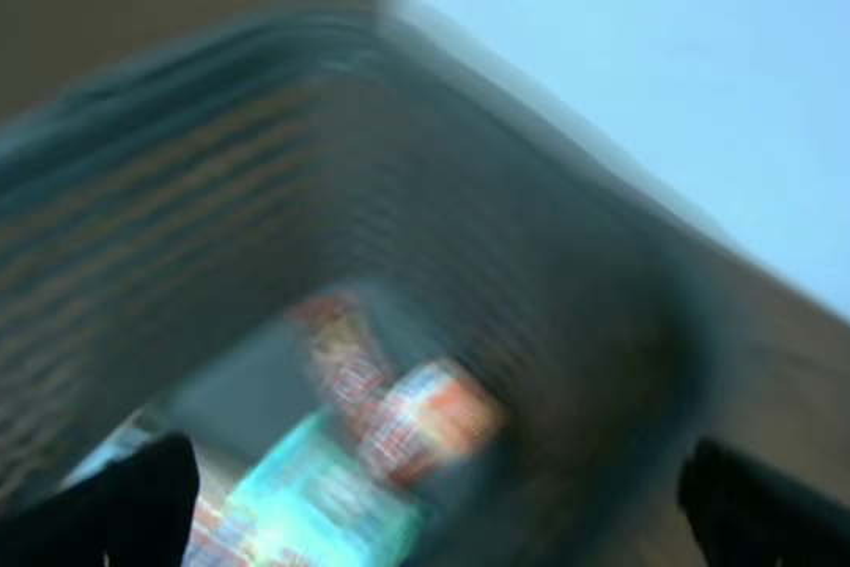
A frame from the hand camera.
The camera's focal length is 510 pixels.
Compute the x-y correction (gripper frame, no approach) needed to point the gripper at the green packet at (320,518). To center the green packet at (320,518) on the tool axis, the gripper moves 3.2 inches to the left and 9.0 inches down.
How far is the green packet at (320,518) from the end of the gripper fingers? The fingertips are 11.7 inches from the green packet at (320,518).
